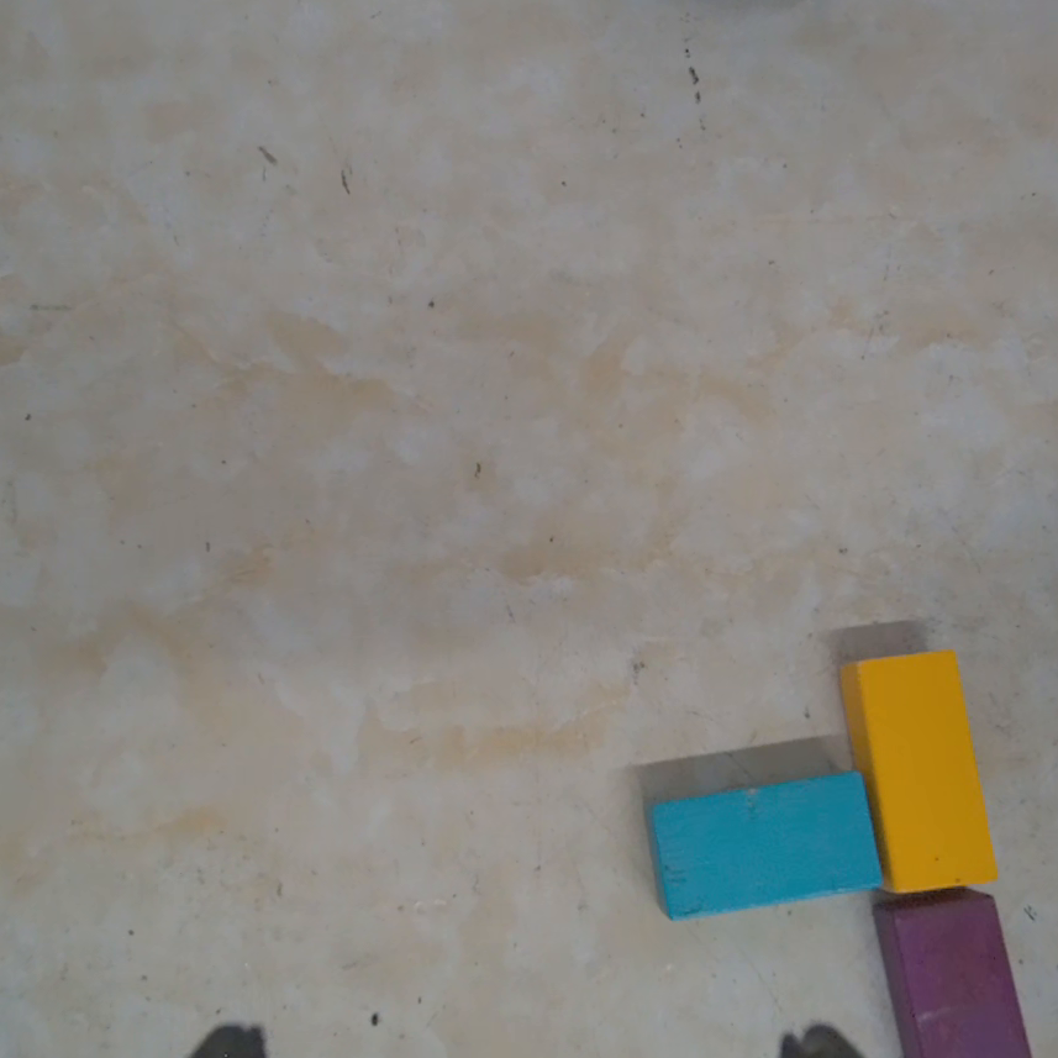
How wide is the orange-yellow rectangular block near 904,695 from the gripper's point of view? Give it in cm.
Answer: About 3.0 cm.
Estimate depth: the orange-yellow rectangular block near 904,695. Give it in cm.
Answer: About 23.3 cm from the camera.
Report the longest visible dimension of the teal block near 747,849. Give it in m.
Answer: Estimated 0.059 m.
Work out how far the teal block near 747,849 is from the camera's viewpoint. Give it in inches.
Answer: Somewhere near 8.9 in.
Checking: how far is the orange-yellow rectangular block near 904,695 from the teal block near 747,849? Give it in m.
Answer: About 0.060 m, straight-line.
